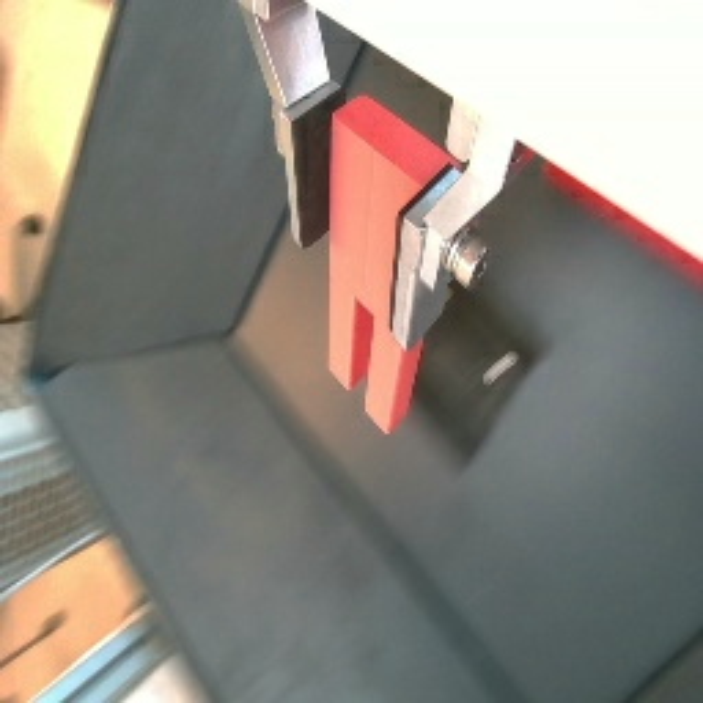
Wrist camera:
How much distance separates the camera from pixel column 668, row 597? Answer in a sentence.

It's roughly 36.5 cm from the lens.

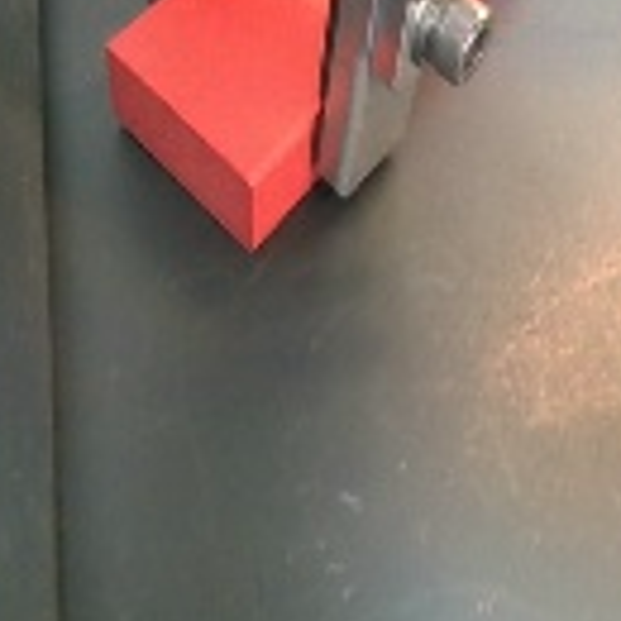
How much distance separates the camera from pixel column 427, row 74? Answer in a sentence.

It's roughly 15.9 cm from the lens.

